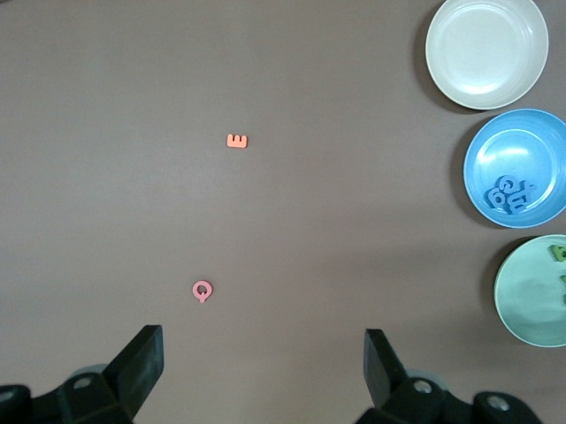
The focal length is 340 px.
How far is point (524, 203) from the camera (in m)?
0.587
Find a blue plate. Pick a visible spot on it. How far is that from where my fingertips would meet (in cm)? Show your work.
Where the fingertips would meet: at (264, 345), depth: about 16.4 cm
Blue plate: at (516, 156), depth: about 58.6 cm
Ahead = object depth - fingertip depth = 58.6 - 16.4 = 42.2 cm
Right of the fingertips: about 40.7 cm
Down from the fingertips: about -16.4 cm
Total distance = sqrt(ahead^2 + right^2 + down^2) = sqrt(42.2^2 + 40.7^2 + (-16.4)^2) = 60.9 cm
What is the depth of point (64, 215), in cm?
59.5
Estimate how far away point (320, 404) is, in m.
0.625
